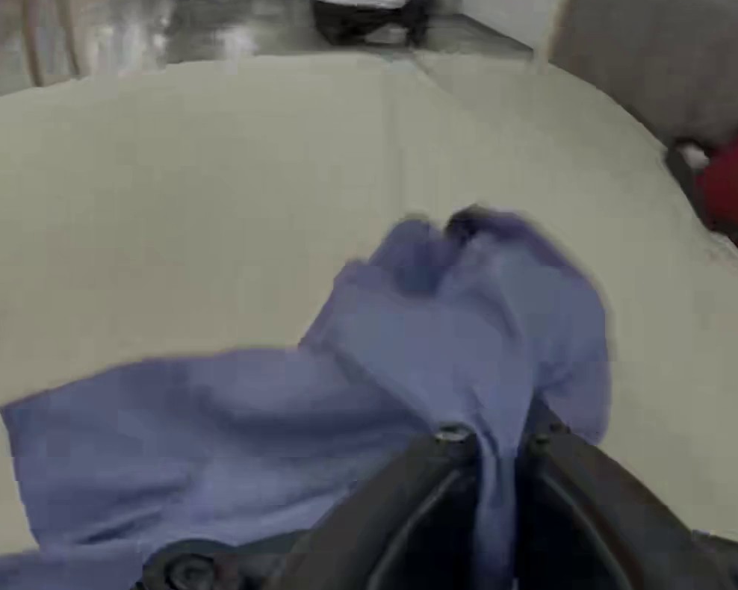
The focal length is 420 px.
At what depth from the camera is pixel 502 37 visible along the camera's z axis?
95.04 inches

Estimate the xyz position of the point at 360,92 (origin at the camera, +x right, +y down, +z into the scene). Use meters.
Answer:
(-0.028, -0.329, 0.653)

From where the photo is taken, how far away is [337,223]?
1.424ft

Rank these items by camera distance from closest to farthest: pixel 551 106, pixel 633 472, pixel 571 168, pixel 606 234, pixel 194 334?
pixel 633 472
pixel 194 334
pixel 606 234
pixel 571 168
pixel 551 106

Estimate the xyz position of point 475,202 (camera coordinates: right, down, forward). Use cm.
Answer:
(12.1, -10.6, 47.1)

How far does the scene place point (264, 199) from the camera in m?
0.452

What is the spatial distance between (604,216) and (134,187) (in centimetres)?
57.7

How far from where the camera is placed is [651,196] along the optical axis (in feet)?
1.664

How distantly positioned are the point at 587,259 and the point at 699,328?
149mm

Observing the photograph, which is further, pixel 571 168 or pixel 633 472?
pixel 571 168

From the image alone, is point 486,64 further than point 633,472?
Yes

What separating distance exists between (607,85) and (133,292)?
0.925m

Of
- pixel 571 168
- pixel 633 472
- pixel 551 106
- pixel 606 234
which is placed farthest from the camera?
pixel 551 106

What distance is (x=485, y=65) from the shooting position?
2.666 ft

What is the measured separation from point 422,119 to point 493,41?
2.327 meters

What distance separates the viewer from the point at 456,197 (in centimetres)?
47.7

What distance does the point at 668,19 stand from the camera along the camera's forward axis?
53.5cm

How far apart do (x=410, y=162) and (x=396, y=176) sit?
0.040 meters

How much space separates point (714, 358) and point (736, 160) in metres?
0.361

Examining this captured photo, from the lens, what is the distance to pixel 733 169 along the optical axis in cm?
44.7

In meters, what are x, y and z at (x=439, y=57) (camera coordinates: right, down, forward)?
(0.131, -0.511, 0.815)

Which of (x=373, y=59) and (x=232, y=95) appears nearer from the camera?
(x=232, y=95)

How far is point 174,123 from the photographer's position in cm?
54.8
